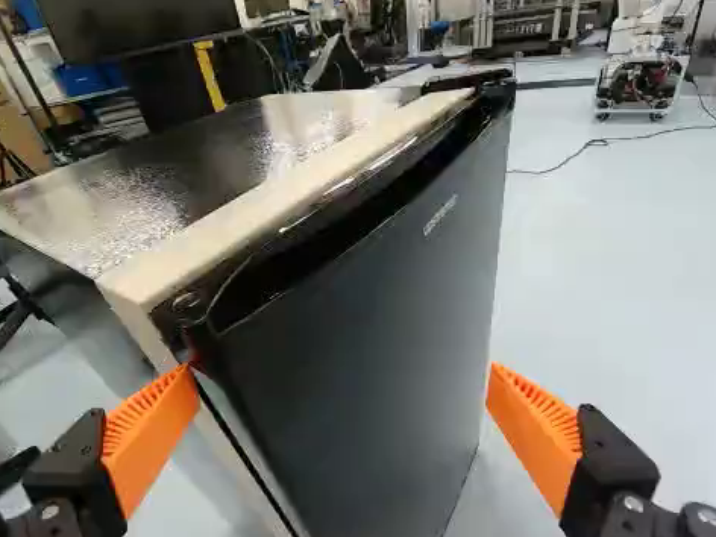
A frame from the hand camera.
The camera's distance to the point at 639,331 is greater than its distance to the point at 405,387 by 0.75 meters.
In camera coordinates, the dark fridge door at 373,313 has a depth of 0.27 meters.
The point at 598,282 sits 1.33 meters from the camera.
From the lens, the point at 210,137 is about 0.43 meters away.
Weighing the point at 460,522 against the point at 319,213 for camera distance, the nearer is the point at 319,213.
